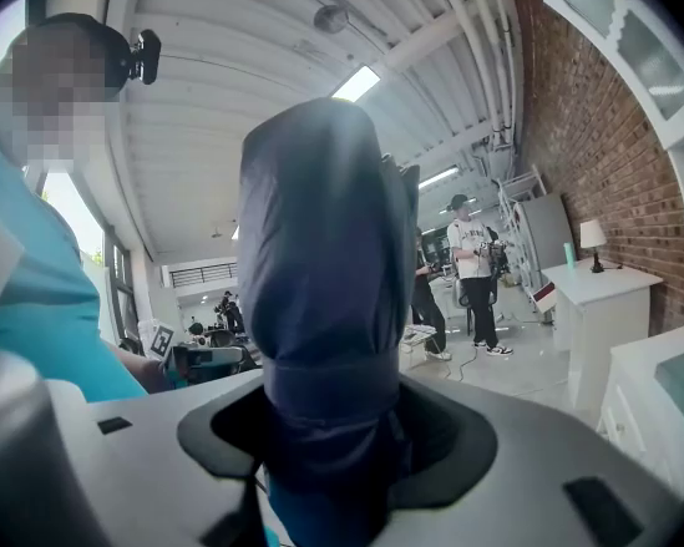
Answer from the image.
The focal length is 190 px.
**The umbrella @ (323, 275) is it farther from camera than the spot at pixel (430, 166)?
Options: No | Yes**
No

**The spot at pixel (227, 356) is it farther from camera than the spot at pixel (350, 420)?
Options: Yes | No**
Yes

**The spot at pixel (442, 358) is it farther from camera than the spot at pixel (166, 355)?
Options: No | Yes**
Yes

**what's the real distance the umbrella @ (323, 275) to the spot at pixel (429, 163)
Options: 368.9 cm | 177.6 cm**
368.9 cm

**What distance separates the spot at pixel (429, 163) from the camera?
Options: 134.2 cm | 285.9 cm**
285.9 cm

**From this vantage point, how far off is the spot at pixel (474, 150)?
Options: 449.4 cm | 280.6 cm | 175.2 cm | 109.4 cm**
280.6 cm

